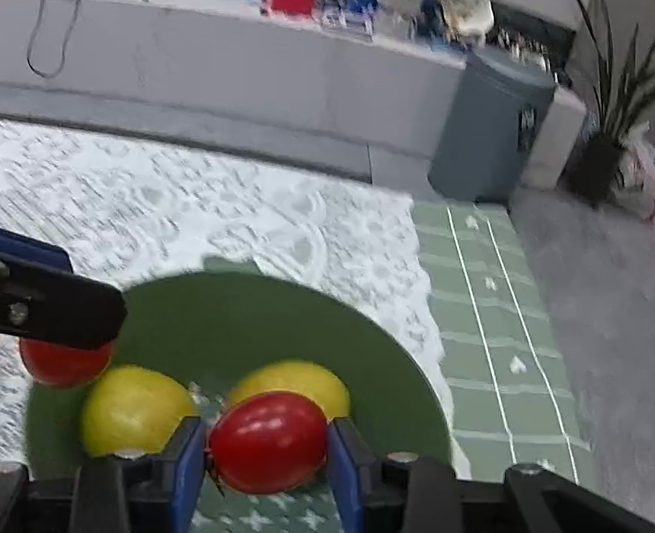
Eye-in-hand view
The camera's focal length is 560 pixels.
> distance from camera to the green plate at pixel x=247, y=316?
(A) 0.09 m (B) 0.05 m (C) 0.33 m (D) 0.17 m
C
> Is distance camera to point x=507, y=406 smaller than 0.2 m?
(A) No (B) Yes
A
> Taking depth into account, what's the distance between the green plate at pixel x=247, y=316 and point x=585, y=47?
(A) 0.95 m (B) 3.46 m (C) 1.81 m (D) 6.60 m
C
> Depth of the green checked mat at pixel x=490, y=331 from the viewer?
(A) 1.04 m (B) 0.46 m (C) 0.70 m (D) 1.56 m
B
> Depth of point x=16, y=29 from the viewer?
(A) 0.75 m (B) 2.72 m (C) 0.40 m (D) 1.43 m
D
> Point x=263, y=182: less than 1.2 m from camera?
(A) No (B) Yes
B
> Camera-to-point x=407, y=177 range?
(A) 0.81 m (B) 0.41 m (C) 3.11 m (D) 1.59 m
D
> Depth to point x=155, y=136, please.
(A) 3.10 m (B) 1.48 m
B
